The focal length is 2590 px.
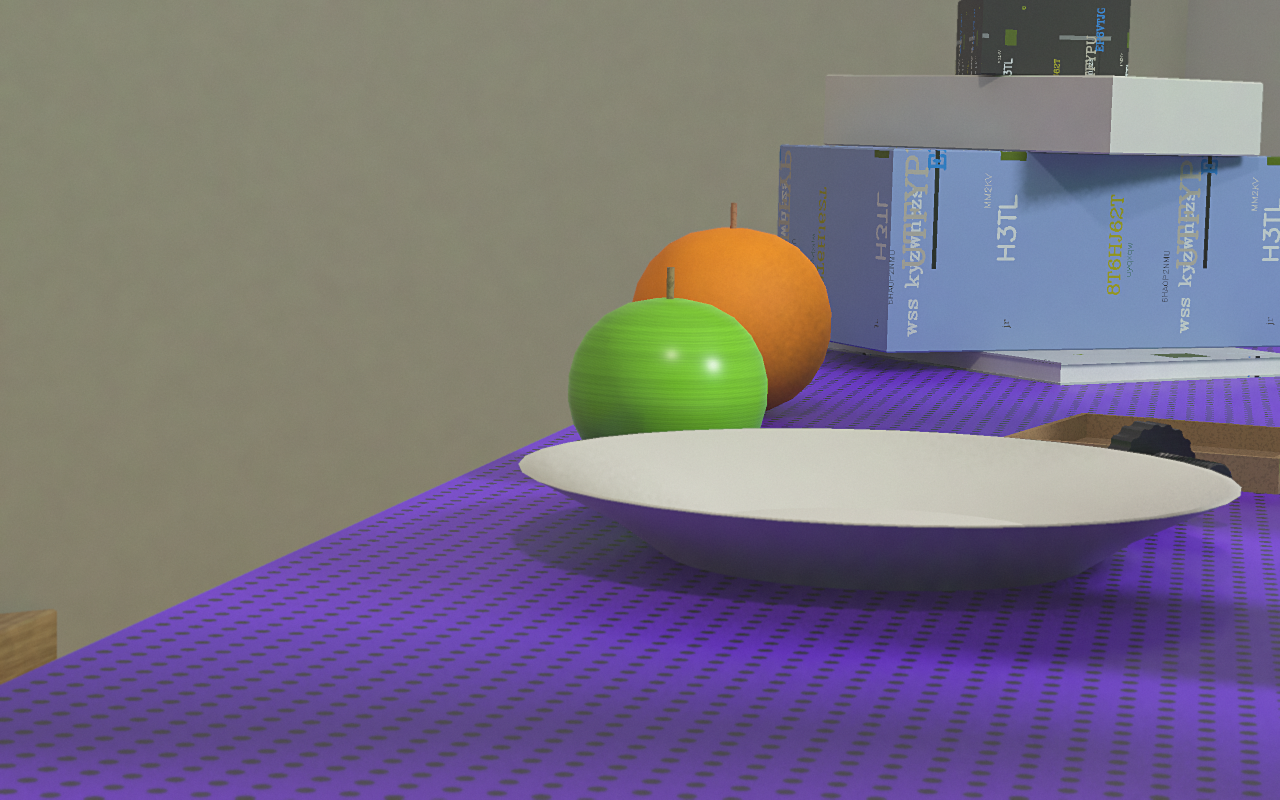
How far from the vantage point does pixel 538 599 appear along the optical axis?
0.632 metres

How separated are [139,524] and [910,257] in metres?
2.911

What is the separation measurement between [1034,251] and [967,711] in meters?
0.748

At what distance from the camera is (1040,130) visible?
1232 mm

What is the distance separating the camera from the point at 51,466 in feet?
12.752

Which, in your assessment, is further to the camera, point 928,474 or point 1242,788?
point 928,474

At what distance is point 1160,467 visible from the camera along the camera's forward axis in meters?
0.745

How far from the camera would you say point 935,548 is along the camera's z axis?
2.064ft

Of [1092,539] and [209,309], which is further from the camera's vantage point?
[209,309]

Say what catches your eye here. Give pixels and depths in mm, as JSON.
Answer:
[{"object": "box", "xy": [1043, 37], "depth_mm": 1244}]

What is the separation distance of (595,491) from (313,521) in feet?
11.395

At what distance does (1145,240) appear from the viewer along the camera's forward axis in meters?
1.271

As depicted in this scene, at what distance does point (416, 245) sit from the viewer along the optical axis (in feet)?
13.812

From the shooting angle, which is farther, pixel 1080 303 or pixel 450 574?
pixel 1080 303

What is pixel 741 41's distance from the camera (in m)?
4.545

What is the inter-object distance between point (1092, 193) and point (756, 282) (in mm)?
311

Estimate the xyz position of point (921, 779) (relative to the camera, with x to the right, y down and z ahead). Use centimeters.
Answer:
(5.1, 6.8, 46.6)

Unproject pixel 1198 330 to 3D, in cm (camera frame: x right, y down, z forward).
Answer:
(27.8, -3.5, 128.9)
